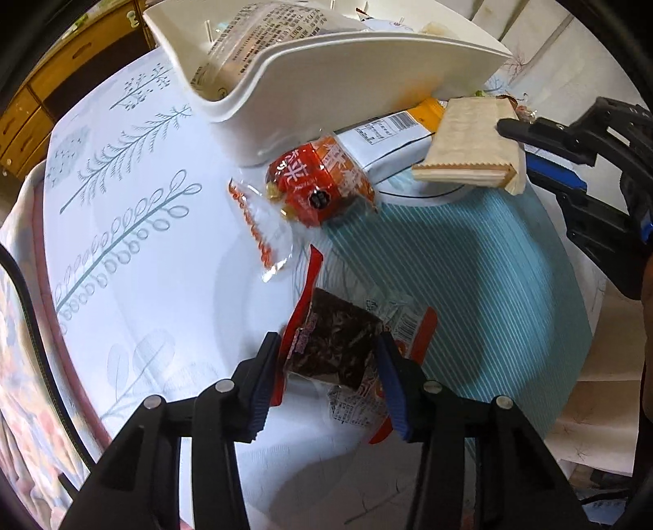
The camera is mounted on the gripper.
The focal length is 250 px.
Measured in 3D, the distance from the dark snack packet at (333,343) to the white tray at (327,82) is 130 millimetres.
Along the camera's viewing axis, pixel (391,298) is 144 millimetres out.
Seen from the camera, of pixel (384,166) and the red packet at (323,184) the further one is pixel (384,166).
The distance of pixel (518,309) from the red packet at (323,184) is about 176 millimetres.
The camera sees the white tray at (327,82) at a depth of 101 millimetres.
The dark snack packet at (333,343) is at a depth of 108 millimetres.
